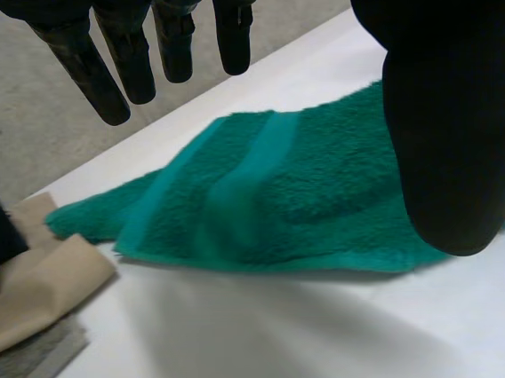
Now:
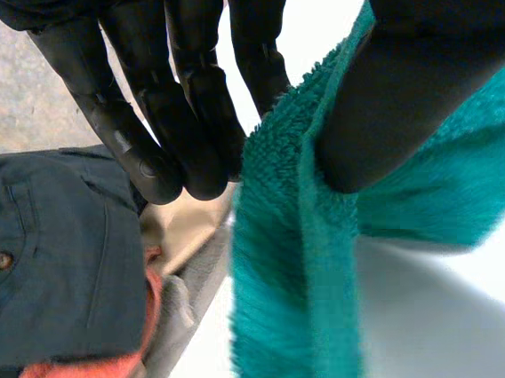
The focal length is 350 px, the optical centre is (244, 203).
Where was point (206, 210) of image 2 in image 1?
[54, 291]
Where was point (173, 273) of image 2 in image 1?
out of view
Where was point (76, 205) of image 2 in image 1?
out of view
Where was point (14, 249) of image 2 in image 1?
out of view
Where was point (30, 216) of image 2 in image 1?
out of view
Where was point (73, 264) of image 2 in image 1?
out of view
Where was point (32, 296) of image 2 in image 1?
out of view
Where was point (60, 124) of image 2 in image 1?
out of view
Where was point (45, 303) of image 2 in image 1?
out of view
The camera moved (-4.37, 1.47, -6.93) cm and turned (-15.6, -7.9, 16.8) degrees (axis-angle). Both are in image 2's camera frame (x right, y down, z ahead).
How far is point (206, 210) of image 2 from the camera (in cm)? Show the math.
Same point in image 1: (54, 291)
Lens distortion: small
Corrected for the turn = (54, 291) rotated by (15.6, 7.9, -16.8) degrees = (135, 232)
Parallax in x = 135 − 206 = -71 px
Pixels from centre = 135 − 244 = -109 px
Depth = (focal length × move right − pixels from centre × move ahead) / parallax = (350 × (-4.37) − (-109) × (-6.93)) / (-71) = (-1529.5 − 755.37) / (-71) = -2284.87 / (-71) = 32.2 cm
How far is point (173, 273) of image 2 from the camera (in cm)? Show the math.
Same point in image 1: out of view, so can't triangulate
Depth ≈ 31.7 cm
